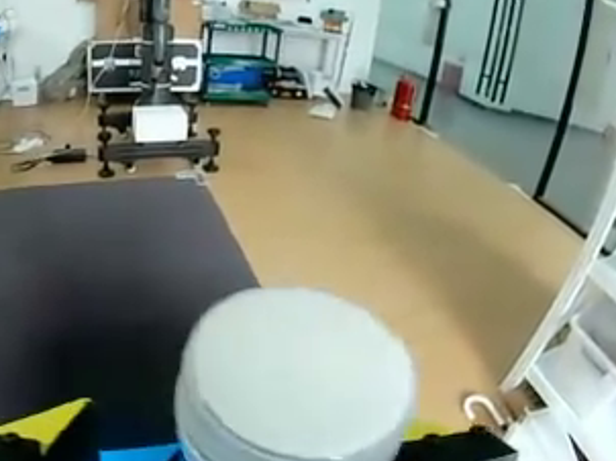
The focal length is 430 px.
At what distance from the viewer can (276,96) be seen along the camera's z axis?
4.090 metres

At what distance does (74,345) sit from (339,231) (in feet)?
6.156

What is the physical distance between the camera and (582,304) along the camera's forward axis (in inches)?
47.07

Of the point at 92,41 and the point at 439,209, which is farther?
the point at 92,41

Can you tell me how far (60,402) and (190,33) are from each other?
132.57 inches

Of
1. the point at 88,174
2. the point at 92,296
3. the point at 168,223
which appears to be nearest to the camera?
the point at 92,296

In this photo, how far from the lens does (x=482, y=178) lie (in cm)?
324.4

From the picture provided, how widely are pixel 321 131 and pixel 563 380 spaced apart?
2.697 m

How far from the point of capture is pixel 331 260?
1.908 m

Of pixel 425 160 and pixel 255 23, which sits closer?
pixel 425 160

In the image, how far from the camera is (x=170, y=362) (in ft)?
0.990

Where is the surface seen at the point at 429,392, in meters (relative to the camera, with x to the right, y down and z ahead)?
(0.421, 0.531, 1.338)

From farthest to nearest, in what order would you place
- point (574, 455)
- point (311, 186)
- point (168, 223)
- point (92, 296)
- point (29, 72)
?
point (29, 72) > point (311, 186) > point (574, 455) > point (168, 223) > point (92, 296)

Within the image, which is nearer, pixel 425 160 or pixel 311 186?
pixel 311 186

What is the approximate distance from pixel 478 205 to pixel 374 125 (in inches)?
56.11

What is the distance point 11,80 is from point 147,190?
3775 mm

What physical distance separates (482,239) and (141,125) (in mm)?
2004

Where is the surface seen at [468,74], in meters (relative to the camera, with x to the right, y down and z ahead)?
(1.473, -1.397, 3.530)

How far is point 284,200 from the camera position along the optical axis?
2289 mm

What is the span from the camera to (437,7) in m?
3.627

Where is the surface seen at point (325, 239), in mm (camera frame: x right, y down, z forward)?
(82, 43, 2040)

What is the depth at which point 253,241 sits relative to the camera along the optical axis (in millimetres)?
1917

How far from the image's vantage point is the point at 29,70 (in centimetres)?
319.0
